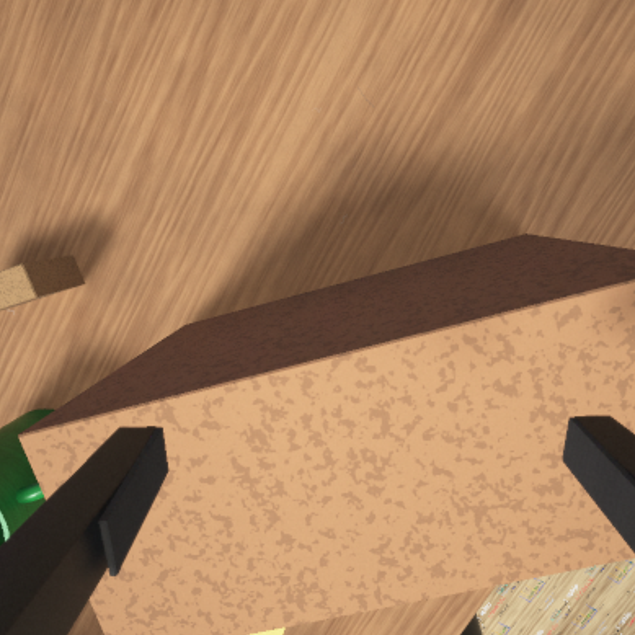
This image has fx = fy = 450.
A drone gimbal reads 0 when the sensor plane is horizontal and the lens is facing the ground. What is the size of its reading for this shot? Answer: around 15 degrees
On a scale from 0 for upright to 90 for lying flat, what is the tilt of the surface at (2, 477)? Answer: around 0 degrees
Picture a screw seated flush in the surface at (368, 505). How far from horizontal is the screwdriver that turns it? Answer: around 90 degrees
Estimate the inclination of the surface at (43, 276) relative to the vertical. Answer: around 0 degrees
